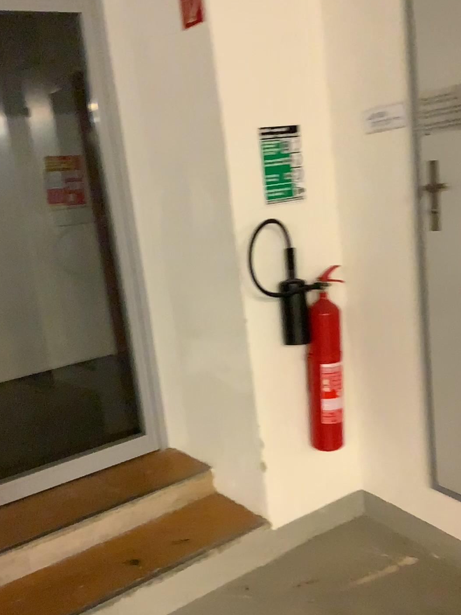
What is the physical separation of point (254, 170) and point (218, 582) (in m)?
1.58

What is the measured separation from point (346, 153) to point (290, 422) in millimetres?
1092

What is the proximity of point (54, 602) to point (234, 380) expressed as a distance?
41.3 inches

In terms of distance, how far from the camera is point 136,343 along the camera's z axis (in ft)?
10.7

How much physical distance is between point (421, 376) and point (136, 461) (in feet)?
4.62

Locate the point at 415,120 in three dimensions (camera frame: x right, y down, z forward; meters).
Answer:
(0.62, -0.63, 2.37)

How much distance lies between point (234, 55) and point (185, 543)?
72.5 inches

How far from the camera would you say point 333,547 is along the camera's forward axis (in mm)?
2809

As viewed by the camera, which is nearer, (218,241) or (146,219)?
(218,241)

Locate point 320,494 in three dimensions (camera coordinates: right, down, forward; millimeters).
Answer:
(386, 804, 2959)

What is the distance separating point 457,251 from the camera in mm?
2292

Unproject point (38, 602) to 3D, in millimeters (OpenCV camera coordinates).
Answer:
(-668, 1026, 2383)

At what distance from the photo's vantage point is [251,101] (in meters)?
2.61

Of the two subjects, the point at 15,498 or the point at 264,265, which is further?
the point at 15,498

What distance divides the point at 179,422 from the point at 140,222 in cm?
94

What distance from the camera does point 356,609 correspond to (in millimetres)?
2402

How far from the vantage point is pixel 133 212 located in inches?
125

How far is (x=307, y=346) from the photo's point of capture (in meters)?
2.72

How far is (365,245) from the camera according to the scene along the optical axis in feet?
8.99

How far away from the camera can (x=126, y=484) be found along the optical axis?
3.03 meters

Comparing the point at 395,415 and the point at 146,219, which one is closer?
the point at 395,415
